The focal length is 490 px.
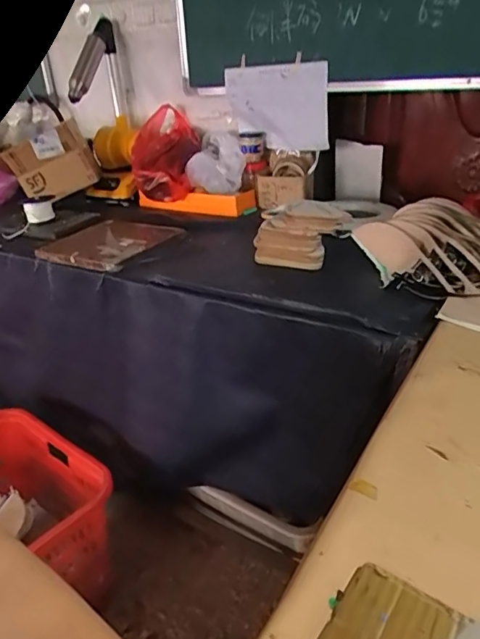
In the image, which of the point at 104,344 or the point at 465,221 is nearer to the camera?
the point at 465,221

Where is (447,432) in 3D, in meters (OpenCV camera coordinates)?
(0.205, 0.112, 0.485)

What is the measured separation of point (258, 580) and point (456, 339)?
2.744ft

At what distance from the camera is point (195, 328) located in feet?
2.981

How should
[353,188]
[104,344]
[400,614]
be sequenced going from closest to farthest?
[400,614] < [104,344] < [353,188]

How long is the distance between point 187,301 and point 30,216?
25.94 inches

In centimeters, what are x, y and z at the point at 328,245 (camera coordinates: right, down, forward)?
(16.6, -13.8, 92.6)

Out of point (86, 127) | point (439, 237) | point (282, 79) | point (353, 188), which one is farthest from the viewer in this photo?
point (86, 127)

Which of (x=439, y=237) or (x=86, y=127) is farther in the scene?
(x=86, y=127)

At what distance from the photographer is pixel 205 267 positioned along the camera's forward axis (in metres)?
1.000

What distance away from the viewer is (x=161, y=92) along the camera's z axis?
146.0 cm

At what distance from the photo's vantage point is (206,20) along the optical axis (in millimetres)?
1273

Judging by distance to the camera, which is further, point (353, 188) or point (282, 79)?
point (353, 188)

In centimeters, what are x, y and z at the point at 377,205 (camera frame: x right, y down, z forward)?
(35.9, -29.8, 128.7)

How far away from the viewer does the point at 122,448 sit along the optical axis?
1.244 m

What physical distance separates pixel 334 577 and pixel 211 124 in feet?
4.254

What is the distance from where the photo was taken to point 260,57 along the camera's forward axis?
1.226 meters

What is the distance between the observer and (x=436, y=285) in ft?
2.553

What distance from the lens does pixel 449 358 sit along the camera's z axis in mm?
605

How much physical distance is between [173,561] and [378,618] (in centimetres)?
105.2

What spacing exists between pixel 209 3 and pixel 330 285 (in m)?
0.869

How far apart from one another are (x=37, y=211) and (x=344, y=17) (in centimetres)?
89.6

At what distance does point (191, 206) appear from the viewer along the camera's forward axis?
1395mm
